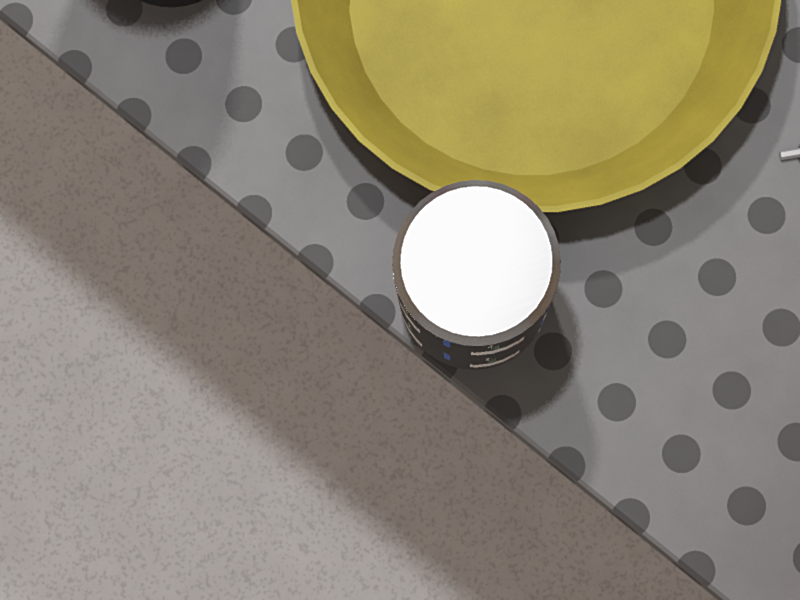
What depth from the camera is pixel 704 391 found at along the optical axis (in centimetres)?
84.9

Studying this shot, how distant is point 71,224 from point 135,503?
11.28 inches

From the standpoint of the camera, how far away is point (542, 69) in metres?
0.87

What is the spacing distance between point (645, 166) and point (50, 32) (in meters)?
0.31

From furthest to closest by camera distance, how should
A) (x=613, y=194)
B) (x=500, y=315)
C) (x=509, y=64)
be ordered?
(x=509, y=64)
(x=613, y=194)
(x=500, y=315)

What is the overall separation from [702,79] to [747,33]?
0.03 m

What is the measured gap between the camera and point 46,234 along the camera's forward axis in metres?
1.72

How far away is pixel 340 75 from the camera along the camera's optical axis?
33.42 inches

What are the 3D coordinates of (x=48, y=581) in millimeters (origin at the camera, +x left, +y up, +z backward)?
(342, -274, -1671)

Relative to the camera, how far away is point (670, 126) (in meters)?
0.85

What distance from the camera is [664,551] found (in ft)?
2.76

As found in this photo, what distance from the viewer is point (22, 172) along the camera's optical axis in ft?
5.67

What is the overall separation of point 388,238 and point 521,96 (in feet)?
0.32

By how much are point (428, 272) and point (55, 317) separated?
1.02 metres

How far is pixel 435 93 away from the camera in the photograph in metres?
0.87

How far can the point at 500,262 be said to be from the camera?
29.52 inches

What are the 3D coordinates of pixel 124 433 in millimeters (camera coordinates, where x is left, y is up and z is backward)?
(271, -131, -1689)

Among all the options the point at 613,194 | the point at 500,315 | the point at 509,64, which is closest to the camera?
the point at 500,315

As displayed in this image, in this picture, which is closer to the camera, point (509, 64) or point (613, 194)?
point (613, 194)

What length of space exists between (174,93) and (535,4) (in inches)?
7.48

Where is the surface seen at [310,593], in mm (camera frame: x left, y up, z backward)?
(87, -284, -1661)

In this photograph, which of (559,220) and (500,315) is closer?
(500,315)

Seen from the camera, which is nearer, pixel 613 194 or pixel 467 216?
pixel 467 216
